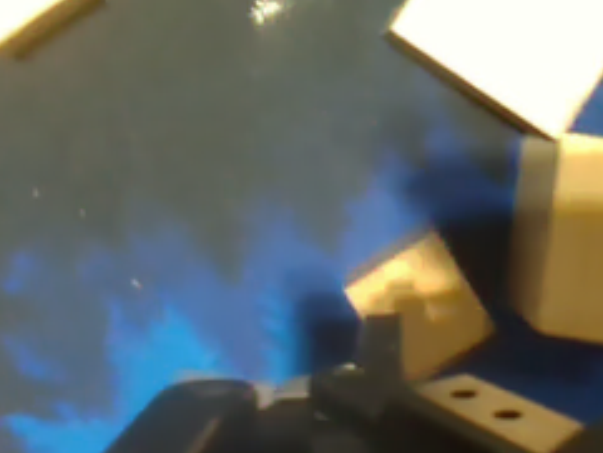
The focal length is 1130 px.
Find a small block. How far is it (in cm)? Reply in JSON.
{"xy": [448, 323], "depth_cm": 30.3}
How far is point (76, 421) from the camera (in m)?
0.324
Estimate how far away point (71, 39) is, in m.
0.325
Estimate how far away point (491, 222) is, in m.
0.333
